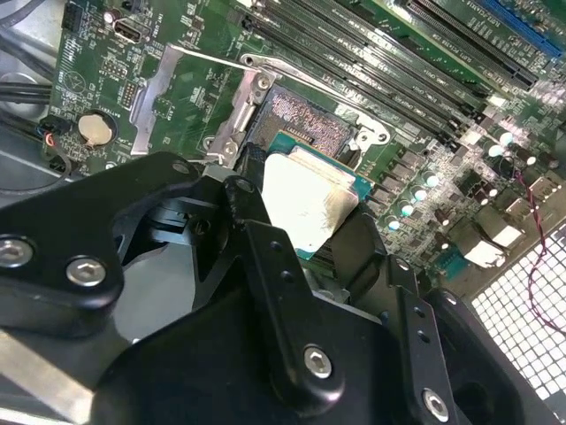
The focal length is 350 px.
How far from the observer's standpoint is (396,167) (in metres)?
0.23

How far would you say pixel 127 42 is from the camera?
19.2 cm

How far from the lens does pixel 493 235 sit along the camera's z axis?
0.23m

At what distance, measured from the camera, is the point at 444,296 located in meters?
0.11

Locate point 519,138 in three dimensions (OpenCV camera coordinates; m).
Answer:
(0.152, -0.046, 0.222)

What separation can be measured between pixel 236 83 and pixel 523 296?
0.722 feet

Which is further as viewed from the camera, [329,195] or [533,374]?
[533,374]

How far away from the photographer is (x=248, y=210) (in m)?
0.10

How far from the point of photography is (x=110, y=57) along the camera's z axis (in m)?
0.20

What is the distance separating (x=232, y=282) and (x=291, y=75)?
0.444 ft

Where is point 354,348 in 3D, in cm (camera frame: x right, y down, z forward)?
(1.6, 3.1, 7.9)

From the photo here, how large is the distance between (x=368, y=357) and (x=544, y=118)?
0.715ft

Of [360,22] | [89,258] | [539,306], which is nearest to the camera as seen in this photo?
[89,258]

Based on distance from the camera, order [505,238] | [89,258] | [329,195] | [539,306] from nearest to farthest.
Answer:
[89,258]
[329,195]
[539,306]
[505,238]

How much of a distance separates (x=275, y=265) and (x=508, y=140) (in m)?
0.20

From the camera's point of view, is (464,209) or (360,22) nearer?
(360,22)

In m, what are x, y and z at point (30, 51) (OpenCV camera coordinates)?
(-0.150, -0.095, 0.208)

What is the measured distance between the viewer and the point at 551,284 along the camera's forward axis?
0.20m

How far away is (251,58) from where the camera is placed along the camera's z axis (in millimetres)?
196

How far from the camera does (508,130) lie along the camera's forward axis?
213 mm

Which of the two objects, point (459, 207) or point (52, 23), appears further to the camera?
point (459, 207)

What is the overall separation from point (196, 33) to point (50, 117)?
0.10 m

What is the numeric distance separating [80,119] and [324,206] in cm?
16.1
